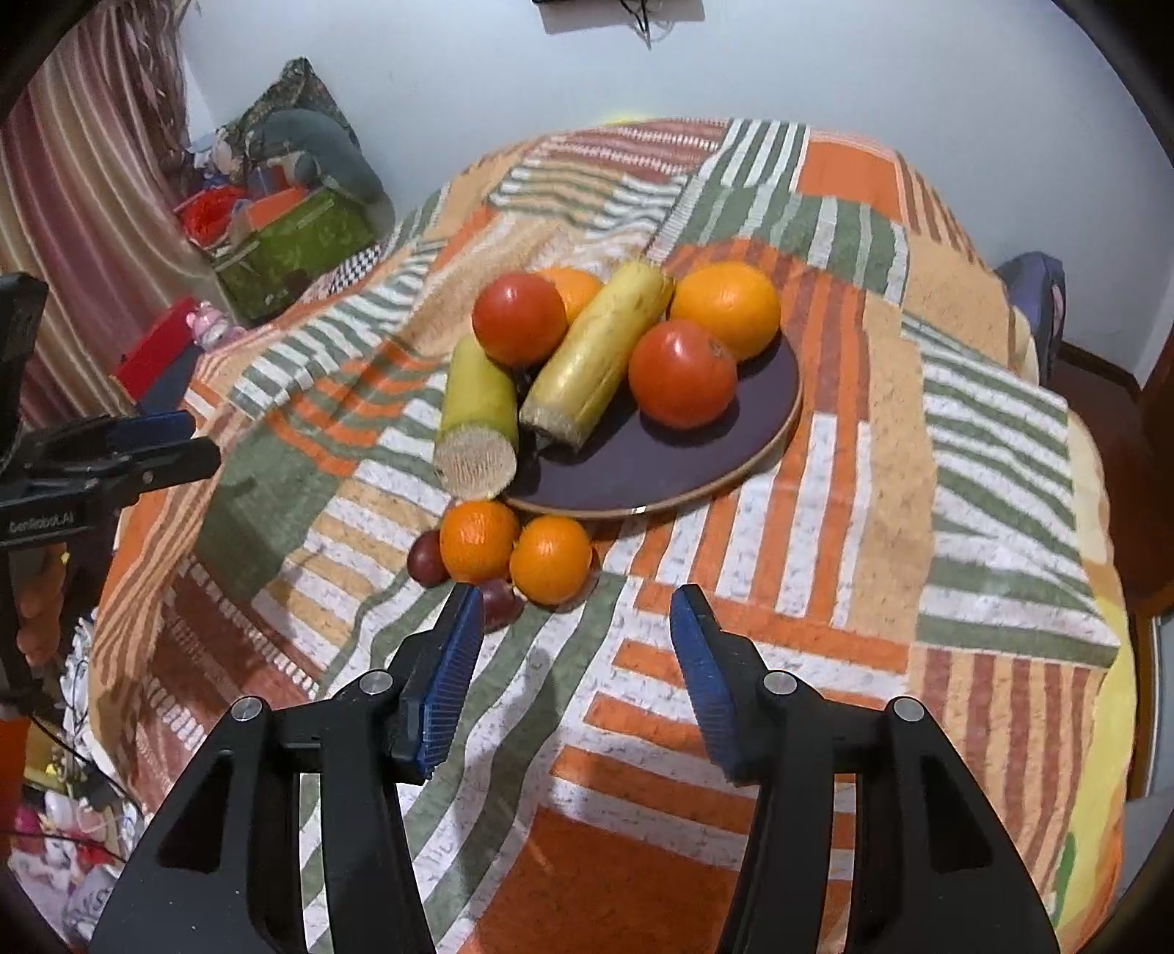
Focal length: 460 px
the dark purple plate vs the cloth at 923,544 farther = the dark purple plate
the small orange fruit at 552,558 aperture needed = 2.9 cm
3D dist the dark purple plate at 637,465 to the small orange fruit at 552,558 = 6.6 cm
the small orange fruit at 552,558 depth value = 16.0 cm
